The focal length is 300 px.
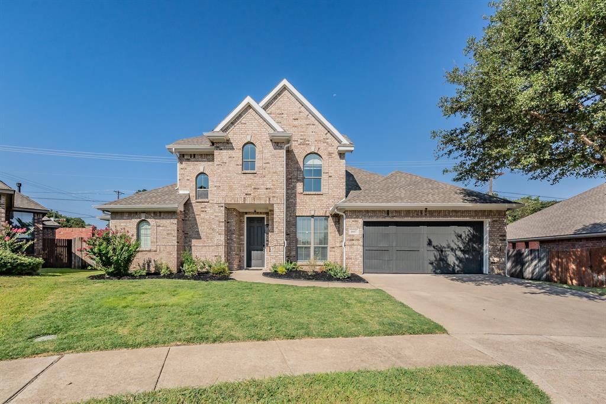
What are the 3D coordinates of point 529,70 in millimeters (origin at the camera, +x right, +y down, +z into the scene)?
(7820, -4549, 10250)

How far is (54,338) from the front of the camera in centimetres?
497

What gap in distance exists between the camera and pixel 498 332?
5.84m

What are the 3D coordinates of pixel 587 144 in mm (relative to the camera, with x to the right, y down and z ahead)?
(9502, -1908, 9914)

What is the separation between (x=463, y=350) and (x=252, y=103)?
1248 cm

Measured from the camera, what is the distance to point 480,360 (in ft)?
14.4

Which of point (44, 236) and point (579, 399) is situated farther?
point (44, 236)

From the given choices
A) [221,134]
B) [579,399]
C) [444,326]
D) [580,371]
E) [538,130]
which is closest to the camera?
[579,399]

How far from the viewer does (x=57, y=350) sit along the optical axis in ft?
14.9

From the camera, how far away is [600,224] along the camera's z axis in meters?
15.6

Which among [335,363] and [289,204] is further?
[289,204]

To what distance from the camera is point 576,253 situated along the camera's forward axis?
47.2ft

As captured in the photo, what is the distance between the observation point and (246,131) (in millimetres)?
13898

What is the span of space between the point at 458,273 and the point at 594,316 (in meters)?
6.20

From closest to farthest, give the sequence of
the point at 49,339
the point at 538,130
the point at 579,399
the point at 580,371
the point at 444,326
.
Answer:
the point at 579,399 < the point at 580,371 < the point at 49,339 < the point at 444,326 < the point at 538,130

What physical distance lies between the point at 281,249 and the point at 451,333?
9.22 metres

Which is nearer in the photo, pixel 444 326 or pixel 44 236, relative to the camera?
pixel 444 326

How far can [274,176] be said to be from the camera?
13.8 metres

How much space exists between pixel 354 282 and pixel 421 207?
487 cm

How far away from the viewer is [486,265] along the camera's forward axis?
1352 cm

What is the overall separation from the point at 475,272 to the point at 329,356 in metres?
11.9

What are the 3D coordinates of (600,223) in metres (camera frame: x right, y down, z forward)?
(15.85, 1.12, 15.78)

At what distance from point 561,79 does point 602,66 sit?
84 cm
